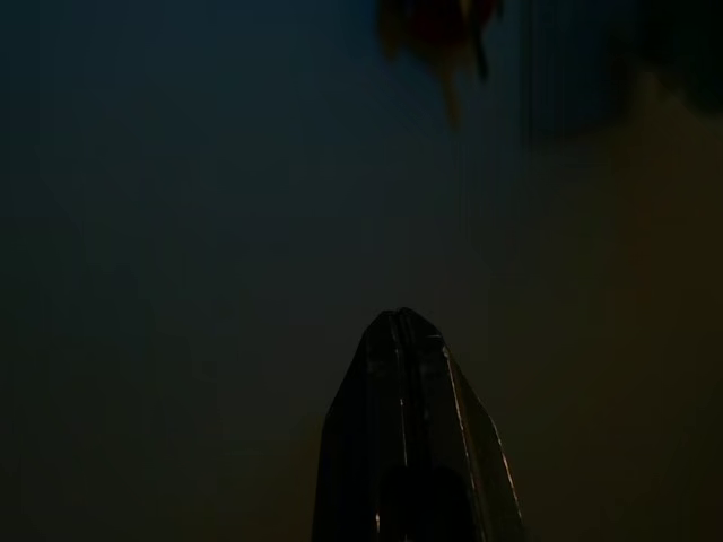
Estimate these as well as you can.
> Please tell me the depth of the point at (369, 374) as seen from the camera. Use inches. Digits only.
3
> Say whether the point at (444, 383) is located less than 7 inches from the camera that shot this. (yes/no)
yes
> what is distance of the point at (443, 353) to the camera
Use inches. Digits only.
3
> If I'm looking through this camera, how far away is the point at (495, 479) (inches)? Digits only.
3
